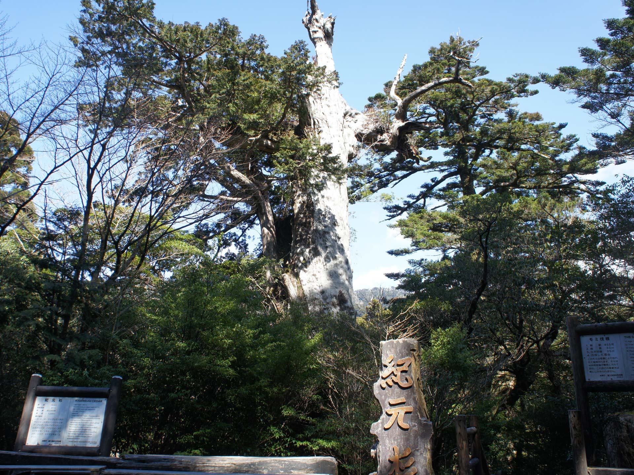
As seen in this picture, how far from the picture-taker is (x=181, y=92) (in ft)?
42.2

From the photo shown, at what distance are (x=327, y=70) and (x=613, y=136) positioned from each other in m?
9.37

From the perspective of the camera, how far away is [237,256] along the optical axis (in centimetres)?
1566

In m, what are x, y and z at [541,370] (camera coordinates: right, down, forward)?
(4.79, 2.84, 9.45)

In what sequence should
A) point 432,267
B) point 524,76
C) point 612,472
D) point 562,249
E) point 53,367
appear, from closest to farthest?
1. point 612,472
2. point 53,367
3. point 562,249
4. point 432,267
5. point 524,76

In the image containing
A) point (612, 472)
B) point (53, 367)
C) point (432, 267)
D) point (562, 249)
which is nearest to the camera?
point (612, 472)

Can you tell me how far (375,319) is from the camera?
7.91 meters

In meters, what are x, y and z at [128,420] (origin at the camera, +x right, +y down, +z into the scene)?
(-2.65, 2.58, 6.23)

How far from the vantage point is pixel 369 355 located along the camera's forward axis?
285 inches

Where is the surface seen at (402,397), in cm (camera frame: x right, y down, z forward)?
(84, 157, 434)

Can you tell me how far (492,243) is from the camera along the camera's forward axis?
10148mm

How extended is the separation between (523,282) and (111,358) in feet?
25.6

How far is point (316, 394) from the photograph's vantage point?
739 cm

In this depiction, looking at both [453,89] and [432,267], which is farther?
[453,89]

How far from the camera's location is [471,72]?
18.0 meters

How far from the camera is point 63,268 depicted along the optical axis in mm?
7234

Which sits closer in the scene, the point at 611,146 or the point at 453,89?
the point at 611,146

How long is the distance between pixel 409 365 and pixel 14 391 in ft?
19.4

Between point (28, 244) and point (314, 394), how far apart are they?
22.6 feet

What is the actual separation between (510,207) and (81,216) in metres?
10.9

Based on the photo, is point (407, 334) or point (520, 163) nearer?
point (407, 334)

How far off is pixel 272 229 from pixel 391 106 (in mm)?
7379

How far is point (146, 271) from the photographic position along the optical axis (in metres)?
11.2
